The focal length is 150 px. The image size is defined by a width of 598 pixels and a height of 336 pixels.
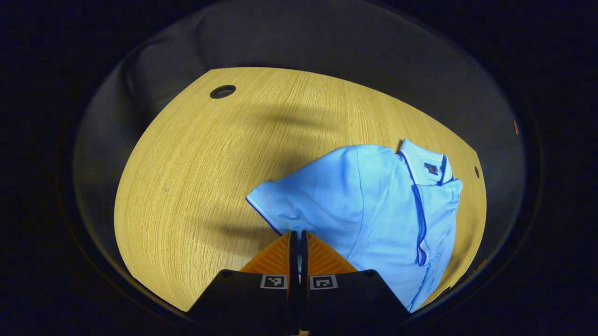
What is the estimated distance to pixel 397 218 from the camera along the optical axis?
0.17m

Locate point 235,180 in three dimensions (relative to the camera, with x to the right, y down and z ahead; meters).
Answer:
(-0.086, 0.013, 0.186)

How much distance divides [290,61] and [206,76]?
0.25 metres

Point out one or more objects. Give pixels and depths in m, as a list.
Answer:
- light blue polo shirt (373,200): 0.181 m
- wooden table (201,154): 0.195 m

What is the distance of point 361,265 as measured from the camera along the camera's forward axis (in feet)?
0.46

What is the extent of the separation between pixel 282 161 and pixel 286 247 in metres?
0.13

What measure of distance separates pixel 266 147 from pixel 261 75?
251 mm

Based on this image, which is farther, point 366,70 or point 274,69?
point 274,69

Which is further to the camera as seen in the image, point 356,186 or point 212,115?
point 212,115

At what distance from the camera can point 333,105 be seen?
27.0 cm

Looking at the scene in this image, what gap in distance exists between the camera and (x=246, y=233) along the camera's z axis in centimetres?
15.8

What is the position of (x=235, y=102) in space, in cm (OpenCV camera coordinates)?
(-12.7, -15.8, 24.8)

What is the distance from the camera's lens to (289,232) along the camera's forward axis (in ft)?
0.46

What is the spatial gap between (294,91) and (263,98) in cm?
7.0

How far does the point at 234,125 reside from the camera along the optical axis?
22.4 cm

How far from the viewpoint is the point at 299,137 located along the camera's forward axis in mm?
226

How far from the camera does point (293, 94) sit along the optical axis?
0.27 metres

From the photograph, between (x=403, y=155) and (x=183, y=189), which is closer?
(x=183, y=189)
